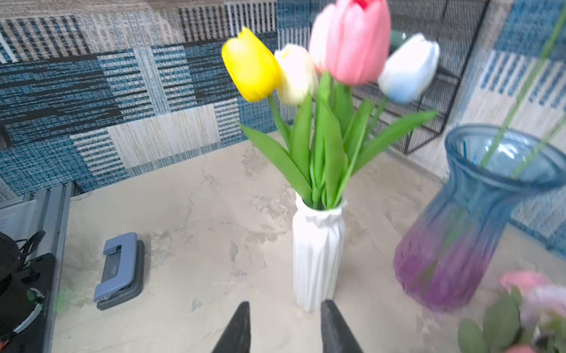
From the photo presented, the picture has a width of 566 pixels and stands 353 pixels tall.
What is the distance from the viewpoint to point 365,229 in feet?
1.463

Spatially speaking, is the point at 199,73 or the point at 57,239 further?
the point at 199,73

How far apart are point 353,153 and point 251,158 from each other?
0.453 m

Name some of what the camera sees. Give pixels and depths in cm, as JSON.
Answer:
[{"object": "hole punch", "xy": [119, 269], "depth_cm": 36.2}]

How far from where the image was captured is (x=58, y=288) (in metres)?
0.375

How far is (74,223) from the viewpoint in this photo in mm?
479

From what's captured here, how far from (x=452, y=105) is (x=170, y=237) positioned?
0.611m

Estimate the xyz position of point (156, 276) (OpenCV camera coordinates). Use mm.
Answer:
(-205, 151, 387)

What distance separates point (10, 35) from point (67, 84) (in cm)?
9.4

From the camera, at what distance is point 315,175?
219mm

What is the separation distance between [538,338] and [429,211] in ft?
0.597

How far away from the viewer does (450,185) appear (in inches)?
10.46

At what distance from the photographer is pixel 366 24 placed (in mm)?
127

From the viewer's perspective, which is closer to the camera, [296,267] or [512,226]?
[296,267]

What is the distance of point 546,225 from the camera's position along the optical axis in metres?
0.425

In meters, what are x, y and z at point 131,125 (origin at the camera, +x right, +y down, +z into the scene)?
(-0.371, -0.115, 0.592)

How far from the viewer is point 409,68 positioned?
16.7cm

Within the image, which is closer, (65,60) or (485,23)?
(485,23)
